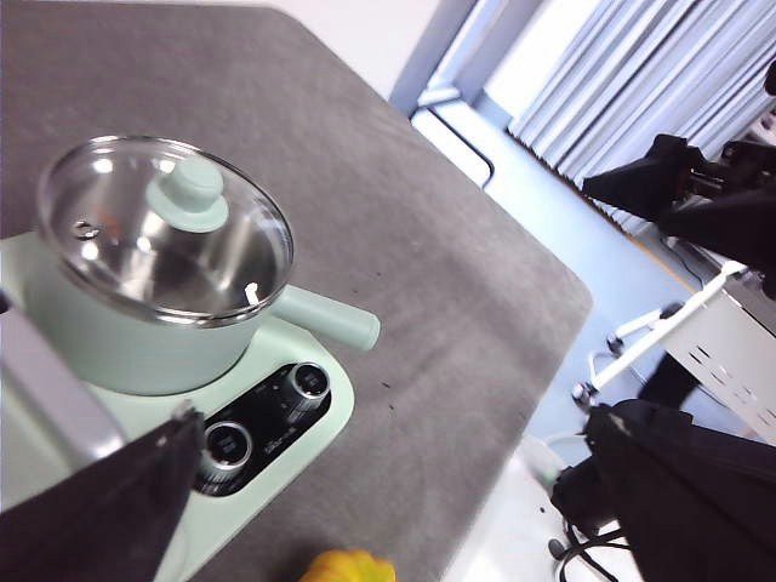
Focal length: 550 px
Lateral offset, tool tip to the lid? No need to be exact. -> 15 centimeters to the left
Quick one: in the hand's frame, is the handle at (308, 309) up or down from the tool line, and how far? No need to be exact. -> 9 centimeters down
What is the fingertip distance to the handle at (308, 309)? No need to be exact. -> 30 centimeters
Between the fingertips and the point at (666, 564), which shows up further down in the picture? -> the point at (666, 564)
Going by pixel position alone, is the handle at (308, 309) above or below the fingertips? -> above
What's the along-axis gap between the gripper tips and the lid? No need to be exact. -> 23 centimeters
